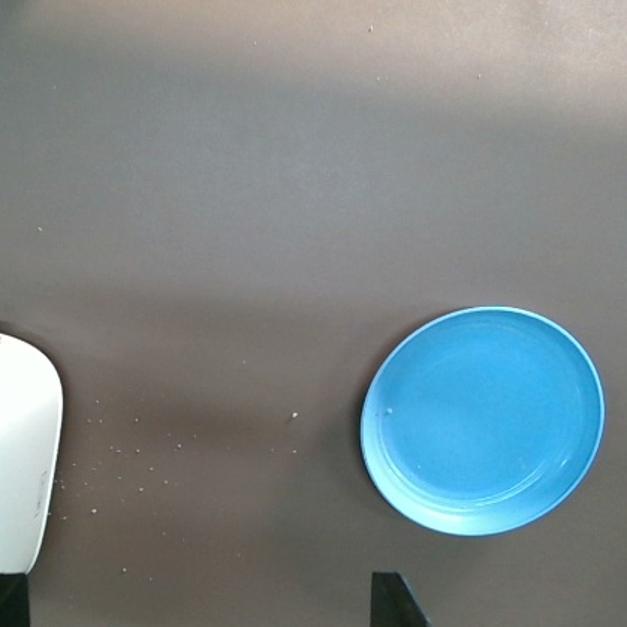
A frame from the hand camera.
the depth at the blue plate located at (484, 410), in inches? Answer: about 19.3 inches
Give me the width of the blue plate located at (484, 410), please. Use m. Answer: about 0.197 meters
